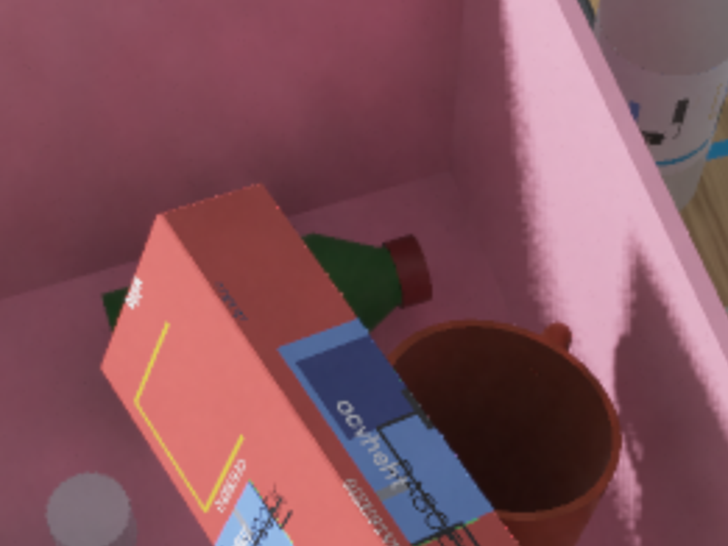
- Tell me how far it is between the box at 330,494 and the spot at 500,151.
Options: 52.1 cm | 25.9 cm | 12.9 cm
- 25.9 cm
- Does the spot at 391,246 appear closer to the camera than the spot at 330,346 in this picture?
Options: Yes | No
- No
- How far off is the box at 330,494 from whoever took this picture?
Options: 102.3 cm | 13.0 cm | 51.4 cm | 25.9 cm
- 51.4 cm
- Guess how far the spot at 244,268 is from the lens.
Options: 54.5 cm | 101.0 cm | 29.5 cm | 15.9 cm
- 54.5 cm
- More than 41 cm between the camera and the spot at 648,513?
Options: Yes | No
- Yes
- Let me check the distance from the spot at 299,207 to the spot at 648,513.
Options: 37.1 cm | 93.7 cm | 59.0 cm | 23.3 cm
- 23.3 cm
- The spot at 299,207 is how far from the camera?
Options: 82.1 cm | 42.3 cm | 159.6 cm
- 82.1 cm
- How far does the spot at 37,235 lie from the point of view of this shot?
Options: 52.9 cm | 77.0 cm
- 77.0 cm
